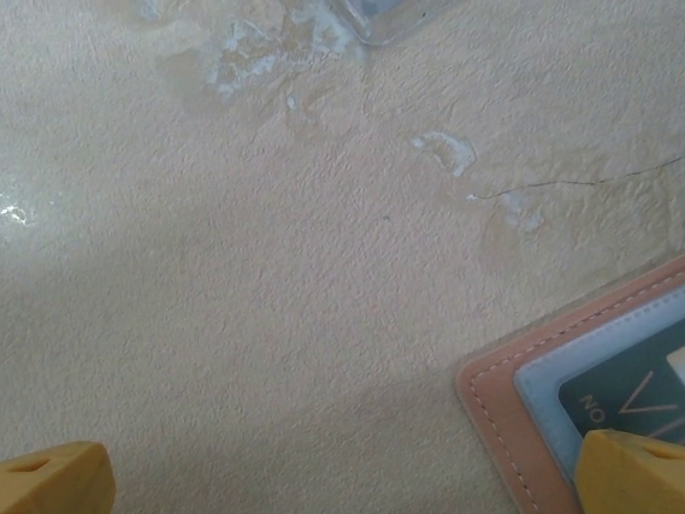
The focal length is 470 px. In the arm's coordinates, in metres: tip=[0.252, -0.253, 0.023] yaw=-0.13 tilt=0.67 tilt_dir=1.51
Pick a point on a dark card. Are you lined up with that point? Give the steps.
Dark card: pixel (642, 391)
Spot straight below the gripper: (341, 451)
Offset right in the picture ≈ 0.062 m
Offset up in the picture ≈ 0.013 m
Picture right, in the arm's axes = (cos(yaw), sin(yaw)) = (cos(-0.13), sin(-0.13)) = (0.992, -0.130)
Picture up, in the arm's axes = (-sin(yaw), cos(yaw)) = (0.130, 0.992)
Move = offset right · picture right + offset up · picture up = 0.062 · (0.992, -0.130) + 0.013 · (0.130, 0.992) = (0.063, 0.005) m
New position = tip + move = (0.252, -0.253) + (0.063, 0.005) = (0.315, -0.248) m
Distance to move = √(0.063² + 0.005²) = 0.063 m
Lined up (within 0.02 m)? 0.063 ≥ 0.02, so no
